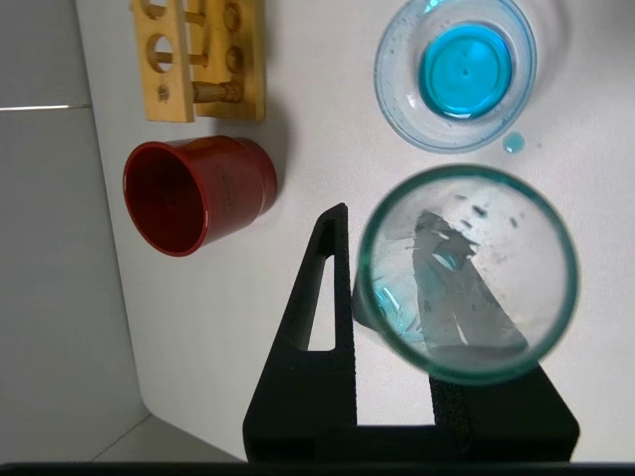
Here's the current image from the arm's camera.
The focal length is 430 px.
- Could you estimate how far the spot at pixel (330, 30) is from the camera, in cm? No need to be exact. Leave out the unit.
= 30
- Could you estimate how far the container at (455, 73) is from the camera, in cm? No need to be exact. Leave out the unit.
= 26
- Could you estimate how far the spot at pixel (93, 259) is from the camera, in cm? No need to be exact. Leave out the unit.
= 49
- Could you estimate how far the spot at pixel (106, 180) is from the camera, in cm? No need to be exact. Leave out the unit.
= 47
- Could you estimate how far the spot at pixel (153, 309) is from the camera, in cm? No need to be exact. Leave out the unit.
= 50
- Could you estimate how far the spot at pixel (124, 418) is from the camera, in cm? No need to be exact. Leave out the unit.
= 57
